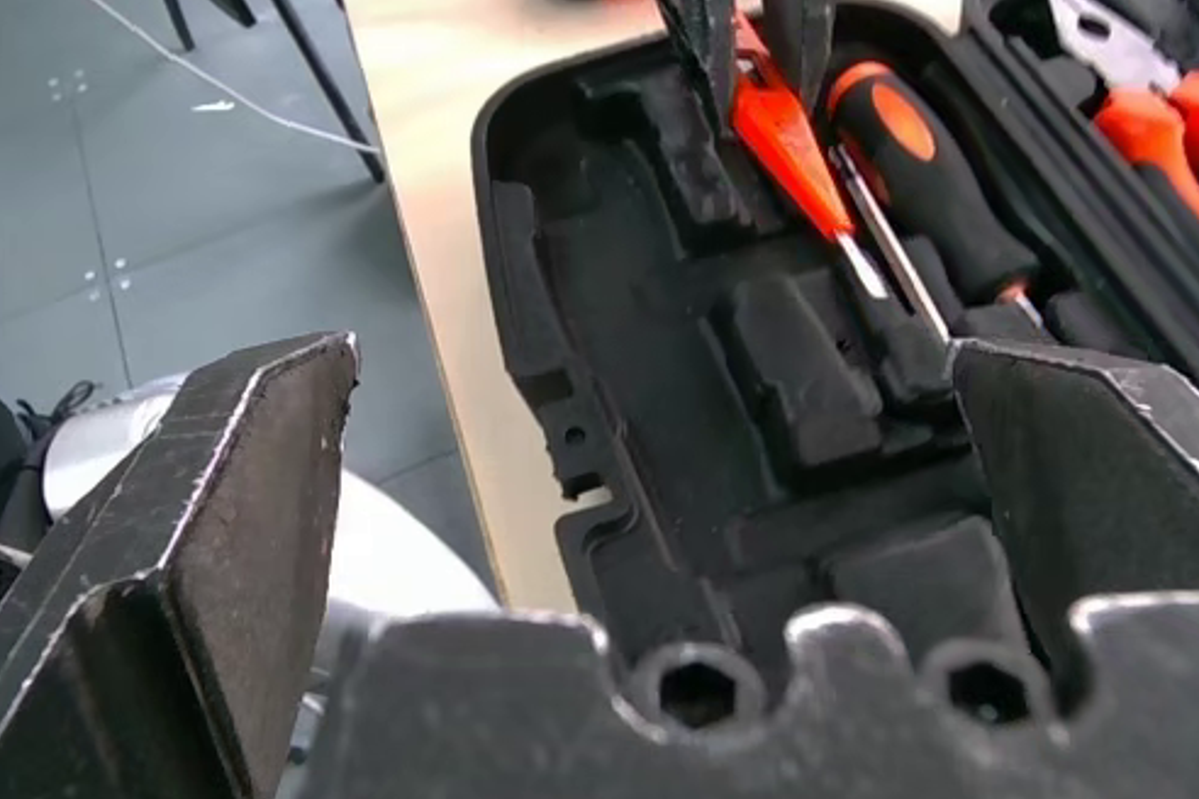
Q1. Find the distance between the case and the camera.
(a) 6.9 cm
(b) 22.0 cm
(c) 3.9 cm
(d) 12.3 cm
A1. b

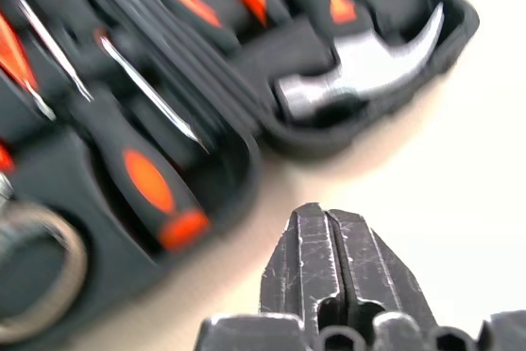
Q2. Find the distance between the orange-and-black handle at pixel (152,187) and the camera.
(a) 15.5 cm
(b) 26.7 cm
A2. a

